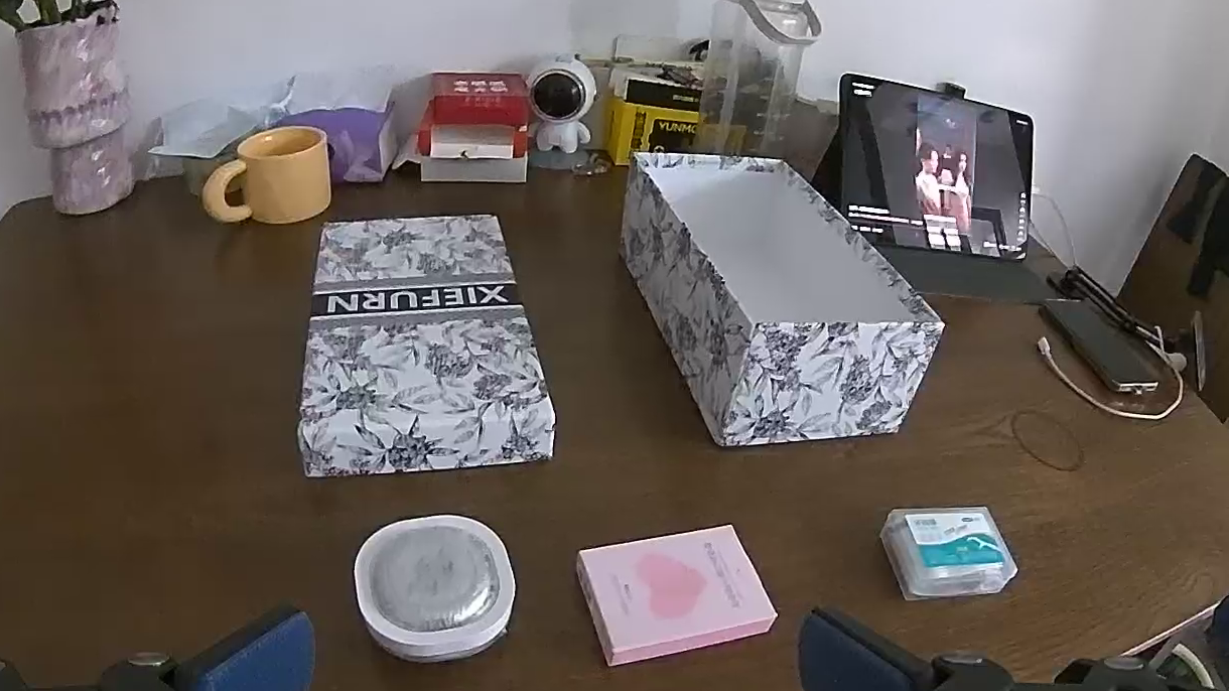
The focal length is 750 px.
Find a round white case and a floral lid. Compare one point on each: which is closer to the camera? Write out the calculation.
Round white case: at (436, 586), depth ≈ 36.0 cm
Floral lid: at (426, 344), depth ≈ 49.9 cm
Depths: 36.0 < 49.9
Closer to the camera: round white case
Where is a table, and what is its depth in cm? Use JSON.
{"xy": [84, 470], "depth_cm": 43.6}
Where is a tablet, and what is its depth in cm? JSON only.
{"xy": [935, 173], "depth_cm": 74.1}
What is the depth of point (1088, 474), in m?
0.507
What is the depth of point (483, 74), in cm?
81.5
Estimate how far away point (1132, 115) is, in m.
0.947
